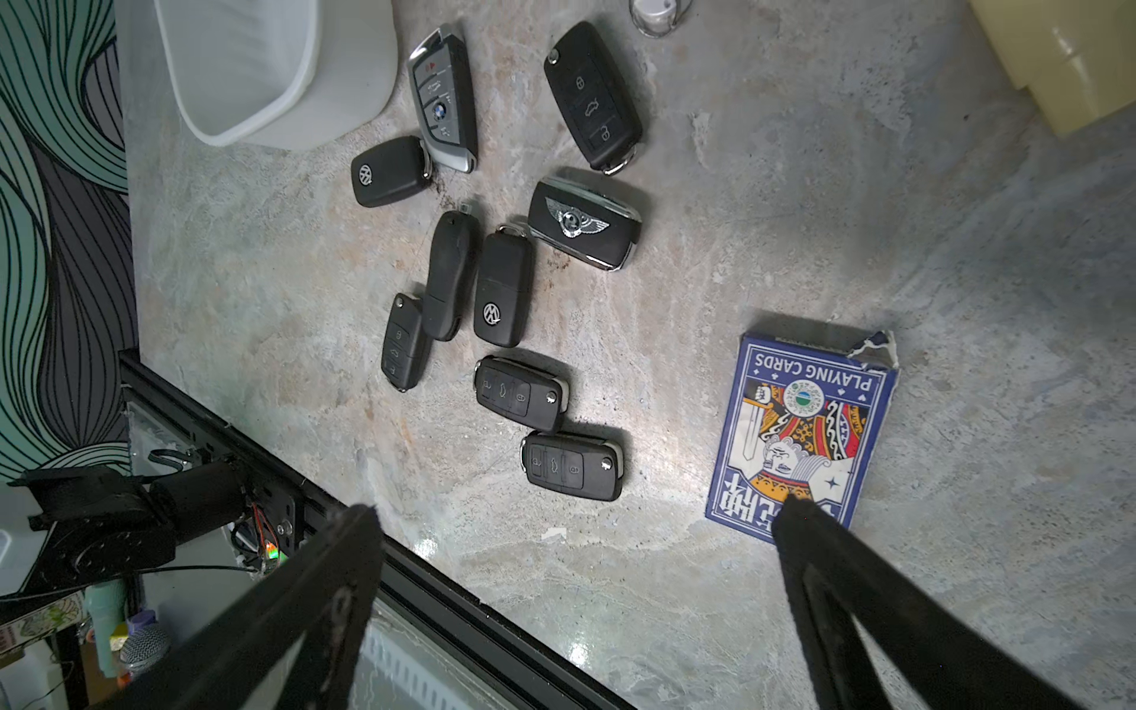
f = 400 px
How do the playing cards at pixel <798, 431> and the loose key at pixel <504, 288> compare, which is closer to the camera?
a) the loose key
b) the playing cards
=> b) the playing cards
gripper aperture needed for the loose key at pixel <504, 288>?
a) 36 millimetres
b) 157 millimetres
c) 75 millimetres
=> a) 36 millimetres
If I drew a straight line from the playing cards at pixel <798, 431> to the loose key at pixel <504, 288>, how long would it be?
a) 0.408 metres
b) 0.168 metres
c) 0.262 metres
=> b) 0.168 metres
